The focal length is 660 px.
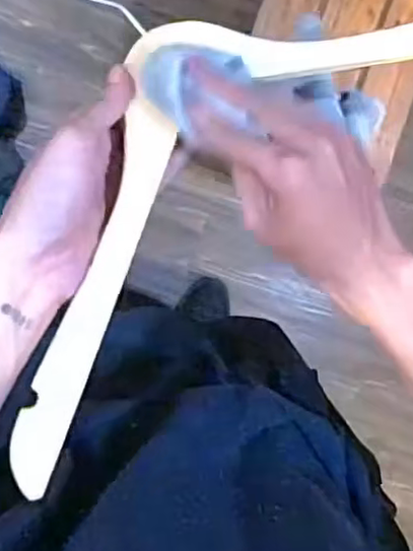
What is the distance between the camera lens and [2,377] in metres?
0.36

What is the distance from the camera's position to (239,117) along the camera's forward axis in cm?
36.1

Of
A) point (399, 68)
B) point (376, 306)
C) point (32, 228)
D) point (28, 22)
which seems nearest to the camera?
point (32, 228)

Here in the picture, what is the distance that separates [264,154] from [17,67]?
118.8 centimetres

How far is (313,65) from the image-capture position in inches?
16.64

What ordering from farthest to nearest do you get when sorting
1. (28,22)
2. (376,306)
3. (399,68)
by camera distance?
1. (28,22)
2. (399,68)
3. (376,306)

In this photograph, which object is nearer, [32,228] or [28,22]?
[32,228]

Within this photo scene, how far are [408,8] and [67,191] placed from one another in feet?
2.70

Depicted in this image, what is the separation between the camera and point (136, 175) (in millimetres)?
387

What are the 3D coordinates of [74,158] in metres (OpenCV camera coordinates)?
(-0.072, -0.064, 0.358)

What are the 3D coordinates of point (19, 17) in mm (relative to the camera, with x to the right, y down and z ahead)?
(-403, -555, 1399)

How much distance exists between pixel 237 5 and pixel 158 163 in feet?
4.05

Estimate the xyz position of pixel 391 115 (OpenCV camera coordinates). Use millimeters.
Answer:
(290, -252, 1015)

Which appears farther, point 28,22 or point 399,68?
point 28,22

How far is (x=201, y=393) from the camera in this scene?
0.48 m

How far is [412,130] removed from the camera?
1.56 m

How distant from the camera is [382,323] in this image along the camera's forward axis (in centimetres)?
38.7

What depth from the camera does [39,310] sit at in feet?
1.20

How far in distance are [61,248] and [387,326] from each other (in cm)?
19.1

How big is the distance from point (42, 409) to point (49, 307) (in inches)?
2.13

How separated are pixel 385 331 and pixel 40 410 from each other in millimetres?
198

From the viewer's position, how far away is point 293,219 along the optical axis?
0.37 metres

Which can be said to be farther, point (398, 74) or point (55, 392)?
point (398, 74)
